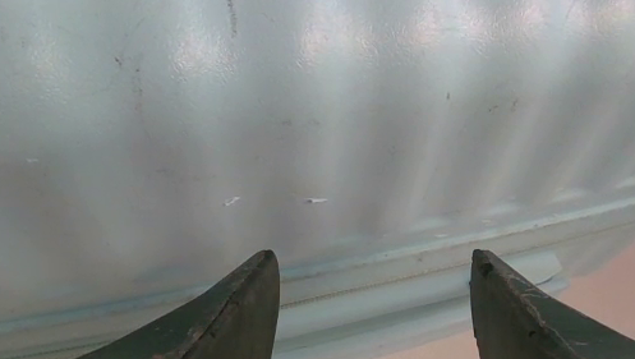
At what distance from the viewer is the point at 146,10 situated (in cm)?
12.8

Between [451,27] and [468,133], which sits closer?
[451,27]

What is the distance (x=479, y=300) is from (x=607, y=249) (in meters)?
0.192

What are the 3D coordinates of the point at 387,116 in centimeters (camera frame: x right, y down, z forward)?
(1.9, -1.7, 14.7)

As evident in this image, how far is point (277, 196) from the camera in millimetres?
163

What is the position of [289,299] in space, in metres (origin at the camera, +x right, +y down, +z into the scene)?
(-0.010, 0.047, 0.216)

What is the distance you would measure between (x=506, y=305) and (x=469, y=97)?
66 mm

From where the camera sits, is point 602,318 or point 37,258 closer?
point 37,258

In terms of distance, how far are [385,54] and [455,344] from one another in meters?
0.249

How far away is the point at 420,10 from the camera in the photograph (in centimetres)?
13.6

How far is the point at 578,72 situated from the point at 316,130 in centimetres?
7.7

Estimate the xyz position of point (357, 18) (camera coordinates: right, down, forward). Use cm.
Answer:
(1.0, -3.9, 13.4)

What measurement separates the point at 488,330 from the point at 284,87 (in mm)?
74

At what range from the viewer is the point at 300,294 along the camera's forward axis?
0.214 metres

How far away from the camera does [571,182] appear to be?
20.0 centimetres

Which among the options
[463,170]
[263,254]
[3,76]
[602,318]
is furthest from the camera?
[602,318]

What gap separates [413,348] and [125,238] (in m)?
0.214

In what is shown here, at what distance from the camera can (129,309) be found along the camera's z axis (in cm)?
19.3

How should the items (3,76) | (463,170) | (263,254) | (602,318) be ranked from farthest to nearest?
(602,318)
(463,170)
(263,254)
(3,76)

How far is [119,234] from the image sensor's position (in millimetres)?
160

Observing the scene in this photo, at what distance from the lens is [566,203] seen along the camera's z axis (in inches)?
8.36

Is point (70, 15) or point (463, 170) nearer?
point (70, 15)

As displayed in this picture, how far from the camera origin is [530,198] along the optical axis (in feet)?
0.660
